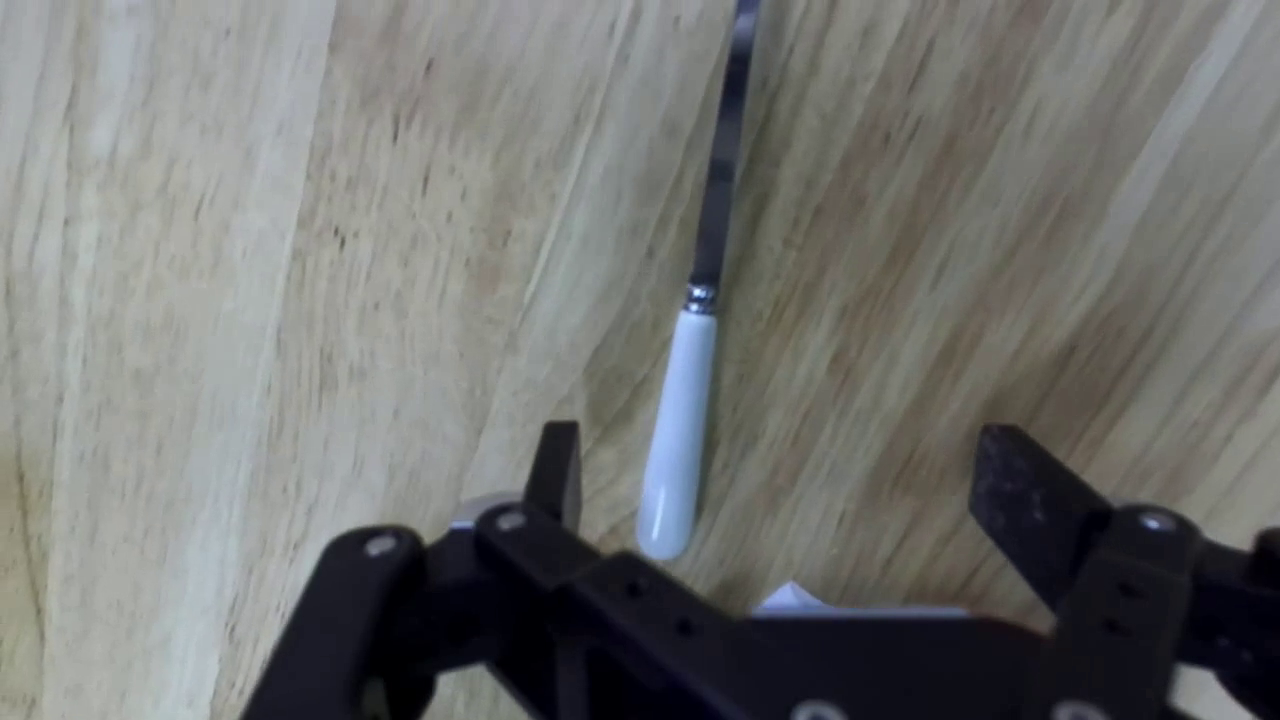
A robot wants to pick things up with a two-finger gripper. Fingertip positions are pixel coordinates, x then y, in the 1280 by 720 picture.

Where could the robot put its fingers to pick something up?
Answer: [[612, 368], [762, 386]]

